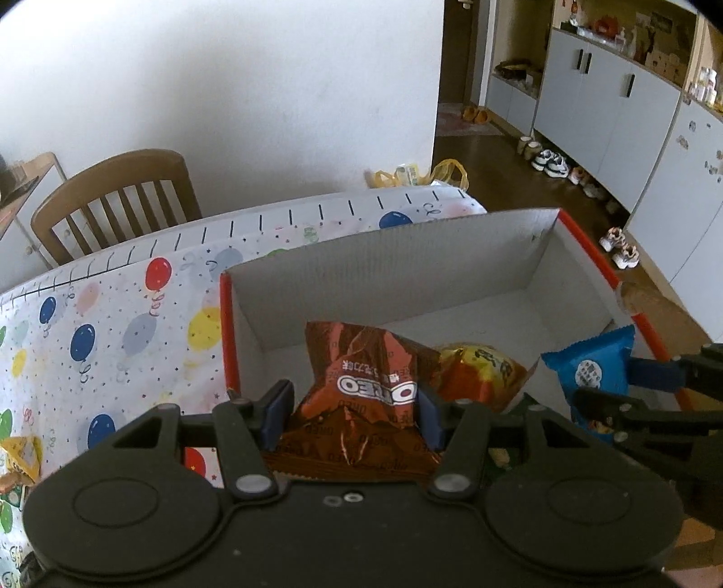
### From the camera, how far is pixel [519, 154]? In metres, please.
1.949m

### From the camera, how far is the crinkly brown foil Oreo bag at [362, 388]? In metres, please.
0.135m

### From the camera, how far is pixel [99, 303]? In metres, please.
0.332m

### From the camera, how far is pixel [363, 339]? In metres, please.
0.161m

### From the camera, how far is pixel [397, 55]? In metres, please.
0.792m

